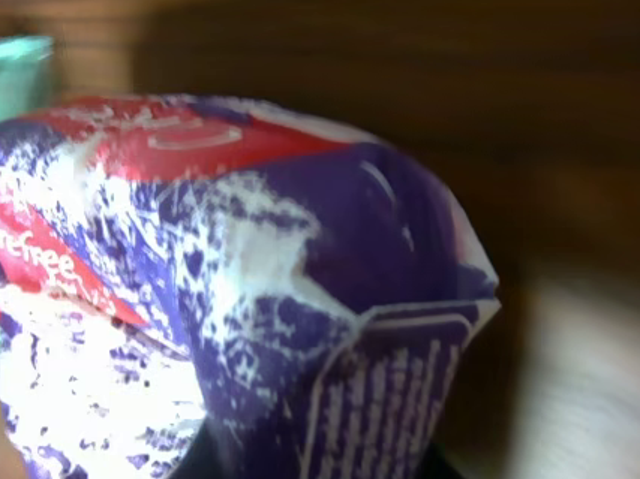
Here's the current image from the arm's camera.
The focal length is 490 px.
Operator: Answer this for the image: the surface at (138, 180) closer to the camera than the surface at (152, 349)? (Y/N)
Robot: Y
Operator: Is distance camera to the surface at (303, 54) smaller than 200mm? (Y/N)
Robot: Y
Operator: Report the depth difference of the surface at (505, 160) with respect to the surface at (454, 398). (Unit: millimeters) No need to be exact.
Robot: -22
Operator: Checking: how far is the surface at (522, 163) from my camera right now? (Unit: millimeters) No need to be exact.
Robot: 94
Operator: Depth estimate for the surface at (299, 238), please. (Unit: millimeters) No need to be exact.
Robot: 65
